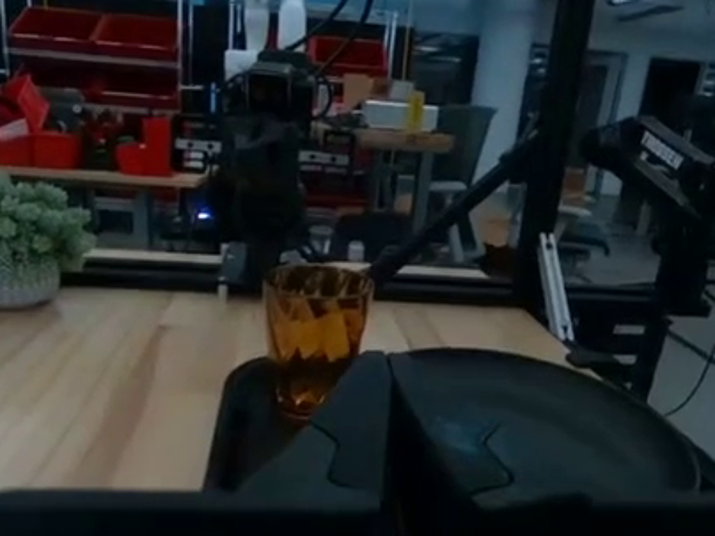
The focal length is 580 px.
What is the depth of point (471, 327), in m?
0.715
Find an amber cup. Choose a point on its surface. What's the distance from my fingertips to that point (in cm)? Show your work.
Where the fingertips would meet: pixel (394, 386), depth ≈ 11.0 cm
Amber cup: pixel (311, 299), depth ≈ 42.9 cm
Forward = object depth - fingertip depth = 42.9 - 11.0 = 31.9 cm
Right of the fingertips ≈ -3.3 cm
Down from the fingertips ≈ -1.0 cm
Total distance = √(forward² + right² + down²) = √(31.9² + (-3.3)² + (-1.0)²) = 32.1 cm
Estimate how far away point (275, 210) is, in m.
0.727
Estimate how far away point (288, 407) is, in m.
0.470
